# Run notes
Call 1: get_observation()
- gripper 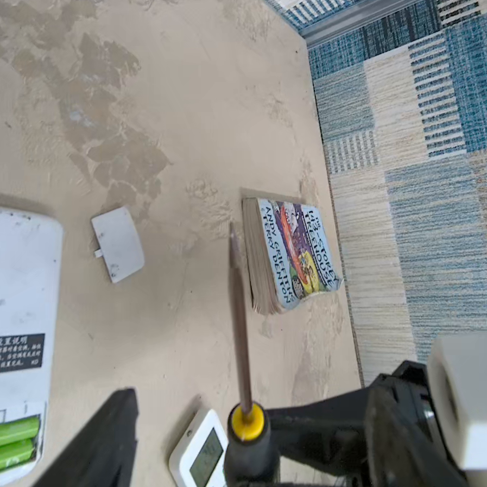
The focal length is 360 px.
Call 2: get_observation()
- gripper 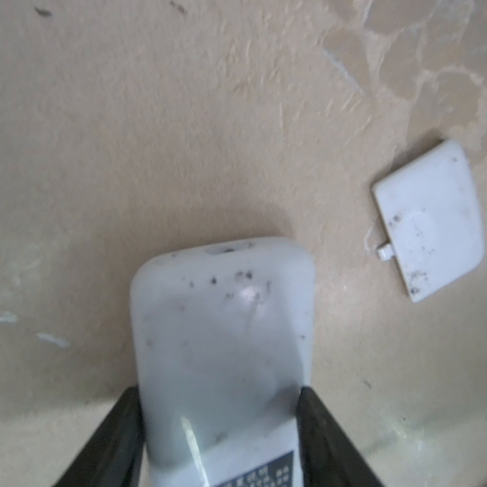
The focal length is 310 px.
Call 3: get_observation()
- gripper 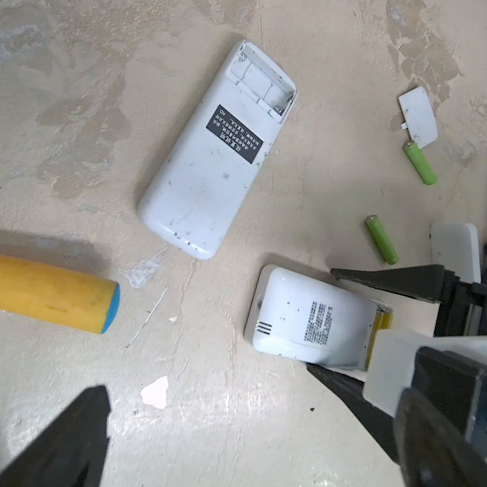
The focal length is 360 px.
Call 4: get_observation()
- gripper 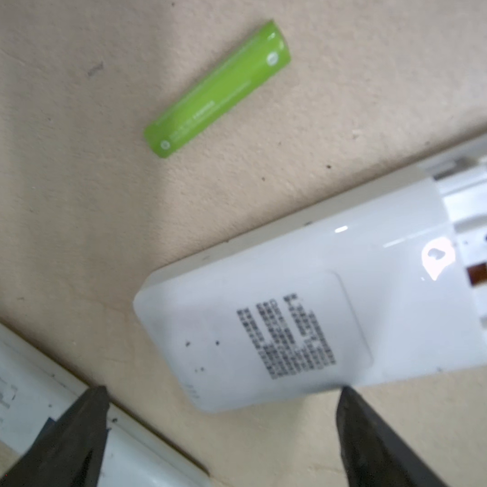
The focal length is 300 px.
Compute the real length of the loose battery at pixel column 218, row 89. 1.7 inches
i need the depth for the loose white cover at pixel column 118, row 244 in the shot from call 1 11.0 inches
